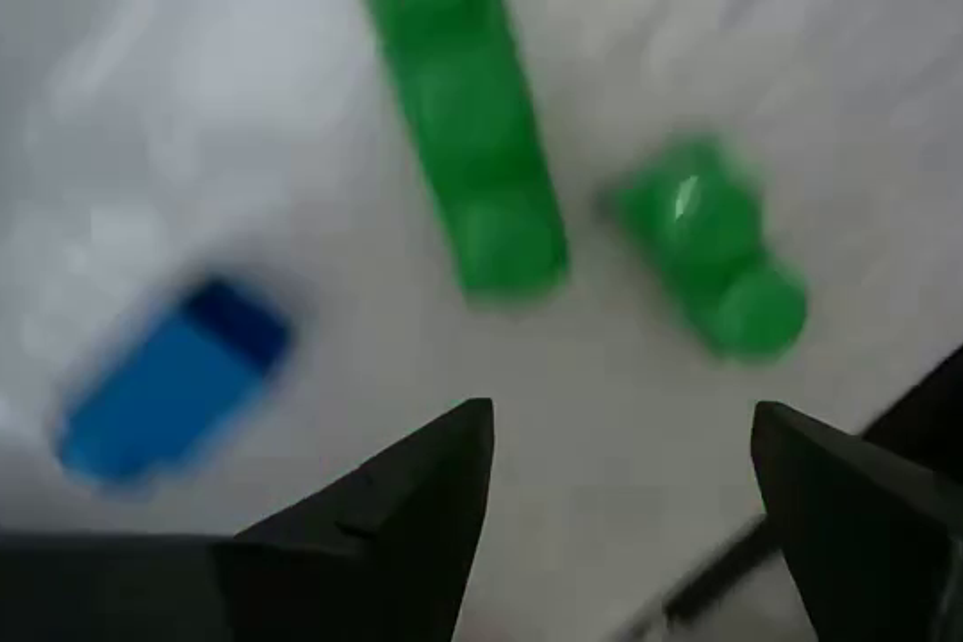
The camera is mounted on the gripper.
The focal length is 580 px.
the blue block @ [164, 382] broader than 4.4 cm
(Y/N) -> N
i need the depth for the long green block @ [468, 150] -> Looks like 12.6 cm.
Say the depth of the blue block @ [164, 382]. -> Maybe 13.4 cm.
